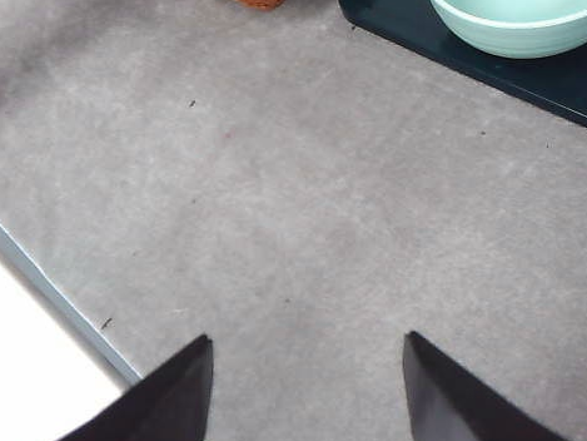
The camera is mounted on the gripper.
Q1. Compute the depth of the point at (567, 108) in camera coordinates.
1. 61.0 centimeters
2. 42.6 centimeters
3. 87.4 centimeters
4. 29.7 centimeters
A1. 4.

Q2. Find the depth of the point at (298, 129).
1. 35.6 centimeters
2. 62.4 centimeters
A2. 1.

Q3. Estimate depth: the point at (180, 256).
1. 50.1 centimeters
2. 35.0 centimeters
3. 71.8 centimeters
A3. 2.

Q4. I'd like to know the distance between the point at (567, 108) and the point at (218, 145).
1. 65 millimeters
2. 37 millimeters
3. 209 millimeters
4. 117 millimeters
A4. 3.

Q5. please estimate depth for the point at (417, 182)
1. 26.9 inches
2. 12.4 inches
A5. 2.

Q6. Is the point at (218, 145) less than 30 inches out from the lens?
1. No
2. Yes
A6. 2.

